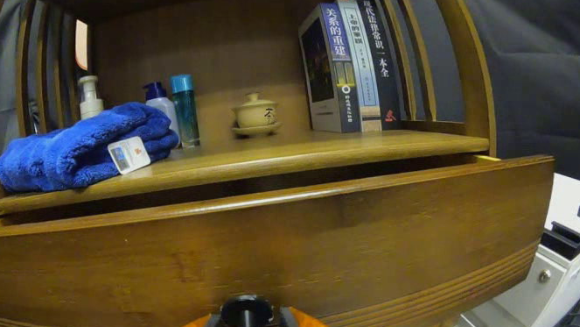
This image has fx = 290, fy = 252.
<question>Camera-wise, the countertop at pixel [295, 156] or the lidded ceramic cup at pixel [255, 112], which is closer? Use a full sentence.</question>
<answer>The nearer to the camera, of the countertop at pixel [295, 156] and the lidded ceramic cup at pixel [255, 112], is the countertop.</answer>
<question>I'd like the distance from the camera to the folded blue towel at pixel [80, 149]. Use a full sentence.</question>
<answer>The distance between the lens and the folded blue towel at pixel [80, 149] is 0.189 m.</answer>
<question>Depth to the point at [114, 186], please. Use a full sentence.</question>
<answer>In camera coordinates, the point at [114, 186] has a depth of 0.200 m.</answer>
<question>camera to the point at [469, 60] distance pls
Use a full sentence.</question>
<answer>The point at [469, 60] lies at roughly 0.249 m from the camera.</answer>
<question>If I drew a straight line from the point at [226, 29] to the lidded ceramic cup at pixel [255, 112], how long would it be? Use a full sentence.</question>
<answer>The direct distance between the point at [226, 29] and the lidded ceramic cup at pixel [255, 112] works out to 0.243 m.</answer>
